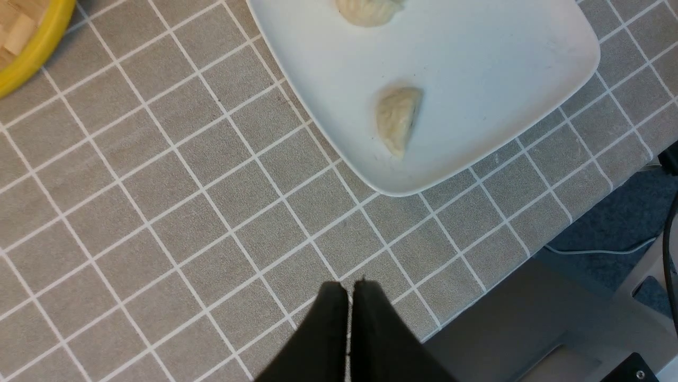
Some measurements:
> Let me know the depth of pixel (60, 270).
(1) 166 mm
(2) 352 mm
(3) 79 mm
2
> Is pixel (390, 109) less than 500 mm away from where the picture was taken?
(1) Yes
(2) No
1
> Could you estimate how far pixel (392, 139) is from the camera?
(1) 788 mm
(2) 373 mm
(3) 84 mm
(4) 177 mm
2
> distance from camera to pixel (220, 178)?
(1) 371 mm
(2) 223 mm
1
